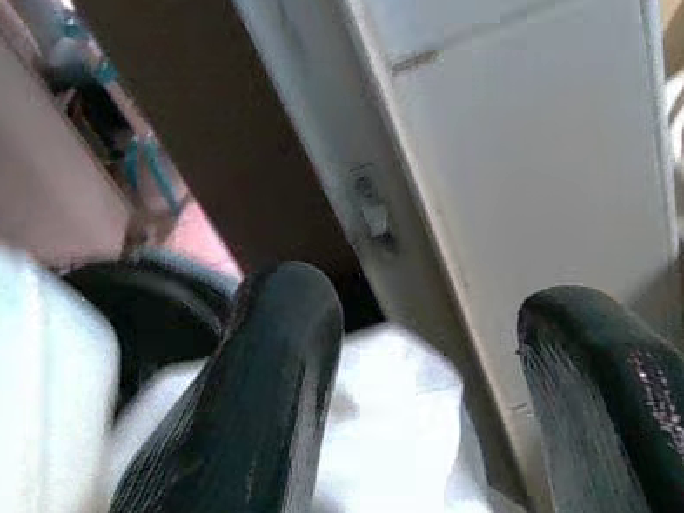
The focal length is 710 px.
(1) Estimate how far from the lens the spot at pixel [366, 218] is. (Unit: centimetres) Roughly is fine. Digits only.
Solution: 39
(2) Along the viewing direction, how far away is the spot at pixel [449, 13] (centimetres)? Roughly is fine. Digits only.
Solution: 32
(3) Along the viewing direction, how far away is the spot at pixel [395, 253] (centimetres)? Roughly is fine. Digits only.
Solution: 40
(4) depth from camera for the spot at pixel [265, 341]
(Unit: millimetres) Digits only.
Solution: 77
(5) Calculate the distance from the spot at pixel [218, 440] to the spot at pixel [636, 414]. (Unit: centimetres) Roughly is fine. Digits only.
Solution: 4
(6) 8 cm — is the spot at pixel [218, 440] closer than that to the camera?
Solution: yes
